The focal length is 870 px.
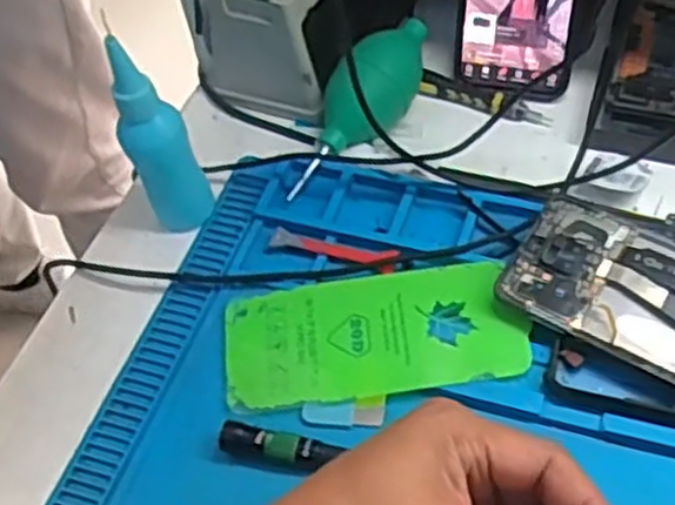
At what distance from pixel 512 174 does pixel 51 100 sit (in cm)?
48.3

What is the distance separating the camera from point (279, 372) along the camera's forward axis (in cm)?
45.0

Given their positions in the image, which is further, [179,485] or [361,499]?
[179,485]

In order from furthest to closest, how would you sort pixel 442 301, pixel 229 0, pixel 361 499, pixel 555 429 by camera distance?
pixel 229 0, pixel 442 301, pixel 555 429, pixel 361 499

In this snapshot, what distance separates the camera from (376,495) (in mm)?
295

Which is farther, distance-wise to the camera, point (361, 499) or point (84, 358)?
point (84, 358)

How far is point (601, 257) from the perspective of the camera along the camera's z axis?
445mm

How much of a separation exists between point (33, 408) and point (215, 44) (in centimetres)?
25.0

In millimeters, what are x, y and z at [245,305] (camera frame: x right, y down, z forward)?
(-49, 30, 480)

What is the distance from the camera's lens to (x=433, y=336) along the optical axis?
452mm

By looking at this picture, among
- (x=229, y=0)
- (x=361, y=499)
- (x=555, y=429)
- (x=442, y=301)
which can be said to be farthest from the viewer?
(x=229, y=0)

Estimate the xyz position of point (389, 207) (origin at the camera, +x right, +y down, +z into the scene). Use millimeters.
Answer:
(32, -26, 515)

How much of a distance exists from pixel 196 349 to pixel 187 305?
3.1cm

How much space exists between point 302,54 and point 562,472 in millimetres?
316

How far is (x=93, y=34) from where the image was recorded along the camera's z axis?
80.1cm

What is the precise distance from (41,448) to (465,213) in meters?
0.259

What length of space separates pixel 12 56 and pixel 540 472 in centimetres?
61.4

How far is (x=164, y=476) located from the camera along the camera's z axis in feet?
1.407

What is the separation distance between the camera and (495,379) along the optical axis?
1.414ft

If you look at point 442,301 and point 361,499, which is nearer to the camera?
point 361,499

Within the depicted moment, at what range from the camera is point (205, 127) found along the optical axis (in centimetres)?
57.3

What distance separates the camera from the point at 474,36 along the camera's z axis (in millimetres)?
560

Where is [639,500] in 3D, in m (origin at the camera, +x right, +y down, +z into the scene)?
(0.146, 0.121, 0.403)
